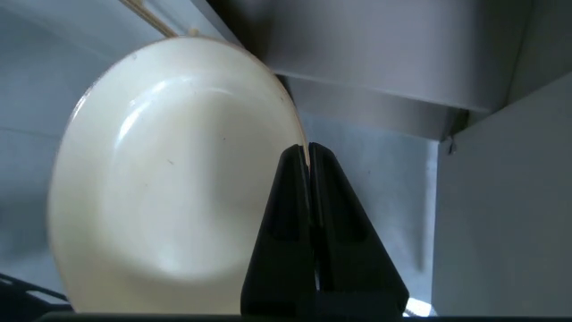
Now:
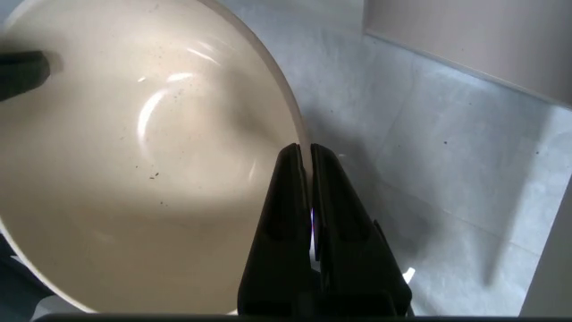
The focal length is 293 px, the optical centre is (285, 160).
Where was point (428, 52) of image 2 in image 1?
[339, 122]
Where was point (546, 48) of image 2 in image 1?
[403, 111]
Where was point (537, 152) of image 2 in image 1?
[429, 173]
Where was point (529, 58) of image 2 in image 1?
[396, 118]
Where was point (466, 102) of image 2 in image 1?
[378, 147]
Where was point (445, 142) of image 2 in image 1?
[370, 176]
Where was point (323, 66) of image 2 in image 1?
hidden
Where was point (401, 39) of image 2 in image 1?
[322, 117]
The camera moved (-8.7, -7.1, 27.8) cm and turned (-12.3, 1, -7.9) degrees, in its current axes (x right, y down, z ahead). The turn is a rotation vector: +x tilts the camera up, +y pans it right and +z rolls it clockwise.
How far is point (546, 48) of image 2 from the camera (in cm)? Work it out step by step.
In image 1: (403, 111)
Lens distortion: small
Without the rotation = (403, 111) rotated by (12.3, -1, 7.9) degrees = (414, 61)
Disparity in x = 414 − 546 = -132 px
Pixels from centre = 414 − 285 = 129 px
Depth = (focal length × move right − pixels from centre × move ahead) / disparity = (293 × (-8.7) − 129 × 27.8) / (-132) = (-2549.1 − 3586.2) / (-132) = -6135.3 / (-132) = 46.5 cm
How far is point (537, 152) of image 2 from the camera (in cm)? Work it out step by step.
In image 1: (429, 173)
Lens distortion: small
Without the rotation = (429, 173) rotated by (12.3, -1, 7.9) degrees = (425, 129)
Disparity in x = 425 − 537 = -112 px
Pixels from centre = 425 − 285 = 140 px
Depth = (focal length × move right − pixels from centre × move ahead) / disparity = (293 × (-8.7) − 140 × 27.8) / (-112) = (-2549.1 − 3892) / (-112) = -6441.1 / (-112) = 57.5 cm
